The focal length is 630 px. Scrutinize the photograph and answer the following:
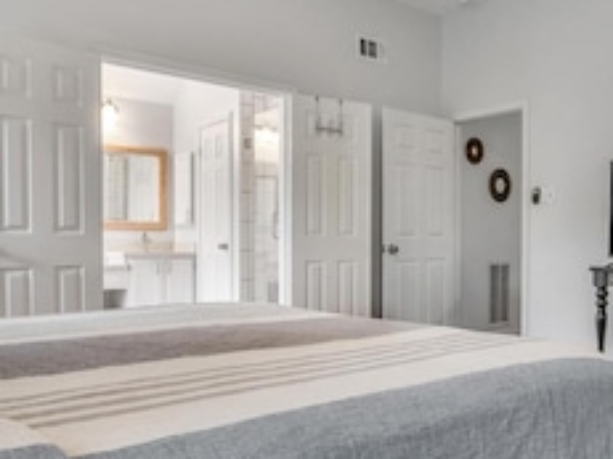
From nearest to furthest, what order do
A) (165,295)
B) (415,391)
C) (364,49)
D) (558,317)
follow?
1. (415,391)
2. (558,317)
3. (364,49)
4. (165,295)

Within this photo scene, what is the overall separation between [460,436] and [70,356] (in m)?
1.04

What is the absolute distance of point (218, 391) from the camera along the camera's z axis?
1168mm

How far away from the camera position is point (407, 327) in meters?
1.90

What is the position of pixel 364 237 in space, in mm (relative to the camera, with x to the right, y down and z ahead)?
(510, 68, 4877)

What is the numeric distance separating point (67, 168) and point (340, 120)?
186cm

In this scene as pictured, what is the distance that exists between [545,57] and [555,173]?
0.89m

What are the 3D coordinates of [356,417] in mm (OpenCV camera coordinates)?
(88, 288, 957)

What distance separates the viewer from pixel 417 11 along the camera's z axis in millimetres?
5317

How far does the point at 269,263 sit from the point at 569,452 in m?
4.63

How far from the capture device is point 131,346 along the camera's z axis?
179 centimetres

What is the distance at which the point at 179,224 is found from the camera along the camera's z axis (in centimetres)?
647

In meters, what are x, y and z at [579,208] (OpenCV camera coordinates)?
(1.96, -0.15, 4.14)

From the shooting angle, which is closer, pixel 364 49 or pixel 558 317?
pixel 558 317

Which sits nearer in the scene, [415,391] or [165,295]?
[415,391]

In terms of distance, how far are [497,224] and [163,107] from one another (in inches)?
134

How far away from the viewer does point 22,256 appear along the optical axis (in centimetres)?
370

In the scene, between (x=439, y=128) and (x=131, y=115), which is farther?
(x=131, y=115)

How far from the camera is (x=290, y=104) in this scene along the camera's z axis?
4597 millimetres

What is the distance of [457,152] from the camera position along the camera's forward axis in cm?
532

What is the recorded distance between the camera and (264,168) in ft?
18.5

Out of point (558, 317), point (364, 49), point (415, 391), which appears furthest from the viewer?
point (364, 49)

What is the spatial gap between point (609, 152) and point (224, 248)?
3302 millimetres
